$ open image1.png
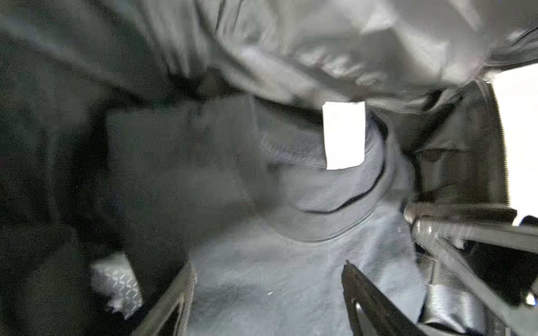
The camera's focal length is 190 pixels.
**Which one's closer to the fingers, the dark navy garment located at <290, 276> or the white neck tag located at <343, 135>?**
the dark navy garment

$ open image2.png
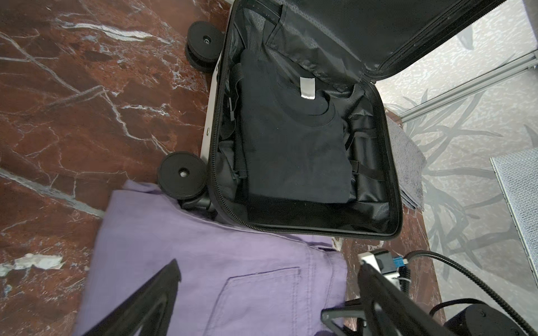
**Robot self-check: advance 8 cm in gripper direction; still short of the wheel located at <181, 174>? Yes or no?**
yes

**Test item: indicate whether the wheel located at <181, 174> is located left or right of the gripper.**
left

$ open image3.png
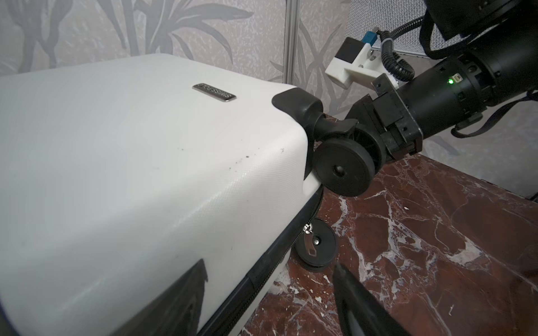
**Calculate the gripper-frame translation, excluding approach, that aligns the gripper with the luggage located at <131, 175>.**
left: 7.0 cm; up: 4.0 cm

